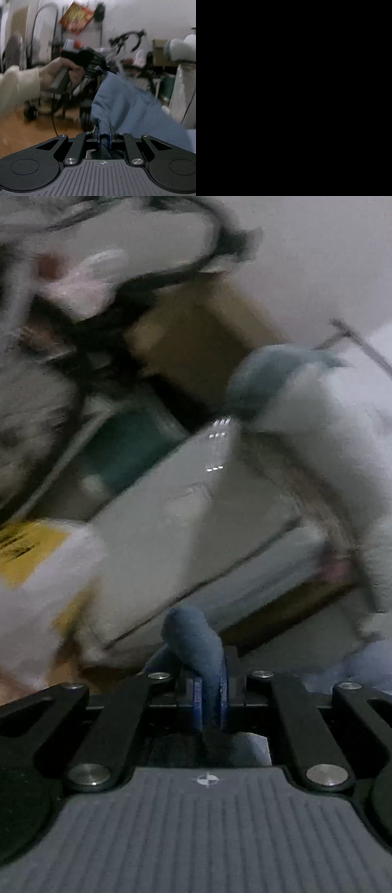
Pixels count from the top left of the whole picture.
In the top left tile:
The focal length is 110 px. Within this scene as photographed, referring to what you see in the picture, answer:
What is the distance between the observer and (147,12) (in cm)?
109.3

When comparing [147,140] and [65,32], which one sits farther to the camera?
[65,32]

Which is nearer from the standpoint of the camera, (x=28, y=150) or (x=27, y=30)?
(x=28, y=150)

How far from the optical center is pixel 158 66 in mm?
1104

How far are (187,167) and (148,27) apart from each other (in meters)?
1.618

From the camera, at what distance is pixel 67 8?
125.3cm

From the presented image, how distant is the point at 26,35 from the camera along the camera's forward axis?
1171 mm

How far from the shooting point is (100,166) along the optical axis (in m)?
0.052

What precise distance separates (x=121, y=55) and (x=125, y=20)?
1.644 ft

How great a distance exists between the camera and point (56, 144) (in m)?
0.071

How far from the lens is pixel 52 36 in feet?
4.732

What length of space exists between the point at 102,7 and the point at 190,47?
120.7cm

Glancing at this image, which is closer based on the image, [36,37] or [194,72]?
[194,72]

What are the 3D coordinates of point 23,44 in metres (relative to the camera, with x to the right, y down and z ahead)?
(-0.973, -0.689, 1.117)

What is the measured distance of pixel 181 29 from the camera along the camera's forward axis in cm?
104.7

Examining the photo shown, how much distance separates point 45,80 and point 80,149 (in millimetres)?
241

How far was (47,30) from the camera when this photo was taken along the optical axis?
53.27 inches

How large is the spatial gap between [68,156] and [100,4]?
169.8 centimetres

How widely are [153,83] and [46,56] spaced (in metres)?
1.479

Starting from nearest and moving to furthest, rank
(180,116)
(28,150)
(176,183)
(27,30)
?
(176,183)
(28,150)
(180,116)
(27,30)

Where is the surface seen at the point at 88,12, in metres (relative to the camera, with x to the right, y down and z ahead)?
(-0.146, -1.147, 1.217)

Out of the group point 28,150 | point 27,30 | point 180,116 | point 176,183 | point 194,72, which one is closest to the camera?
point 176,183

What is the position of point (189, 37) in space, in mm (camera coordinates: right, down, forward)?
(743, -512, 606)
